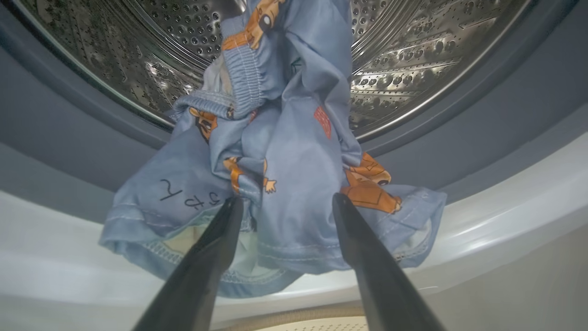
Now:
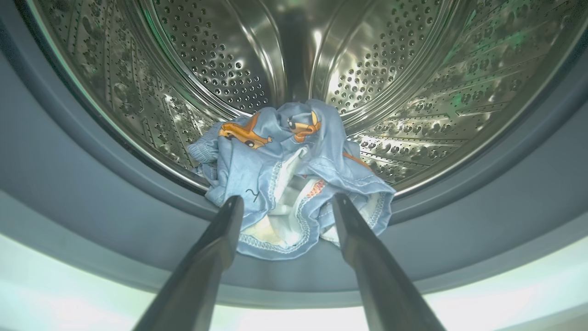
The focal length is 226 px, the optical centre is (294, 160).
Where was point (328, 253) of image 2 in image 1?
hidden
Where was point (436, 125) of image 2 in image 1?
[439, 44]
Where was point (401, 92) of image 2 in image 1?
[397, 17]
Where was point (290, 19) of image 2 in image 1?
out of view
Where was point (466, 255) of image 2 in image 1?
[490, 152]
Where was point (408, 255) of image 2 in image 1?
[427, 167]
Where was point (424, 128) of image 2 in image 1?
[426, 50]
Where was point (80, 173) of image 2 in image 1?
[63, 121]
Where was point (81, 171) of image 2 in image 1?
[64, 120]
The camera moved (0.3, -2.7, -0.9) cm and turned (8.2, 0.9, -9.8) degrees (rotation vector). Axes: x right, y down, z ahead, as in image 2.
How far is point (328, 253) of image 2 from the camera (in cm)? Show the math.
Same point in image 1: hidden, so can't triangulate
Depth ≈ 17.5 cm
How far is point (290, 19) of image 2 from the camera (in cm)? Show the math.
Same point in image 1: out of view, so can't triangulate
Depth ≈ 33.9 cm
